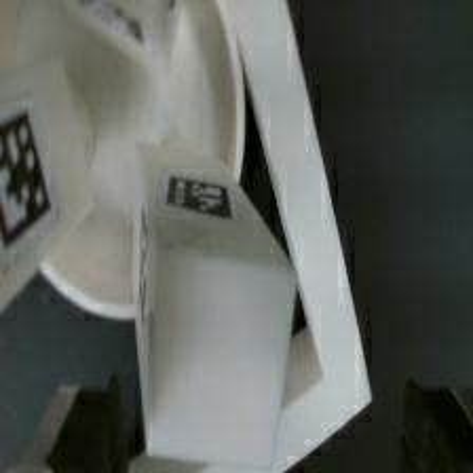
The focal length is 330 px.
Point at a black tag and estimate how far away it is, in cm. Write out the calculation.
Position in the image: (203, 197)
Opposite edges: (170, 192), (228, 203)
Size in the image = sqrt((228 - 170)^2 + (203 - 192)^2) = 59 px
Real size: about 1.9 cm
Depth = focal length * real size / size in the image = 330 * 1.9 / 59 = 10.6 cm
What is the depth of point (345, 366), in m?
0.17
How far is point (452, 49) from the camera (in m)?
0.17
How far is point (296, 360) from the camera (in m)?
0.18
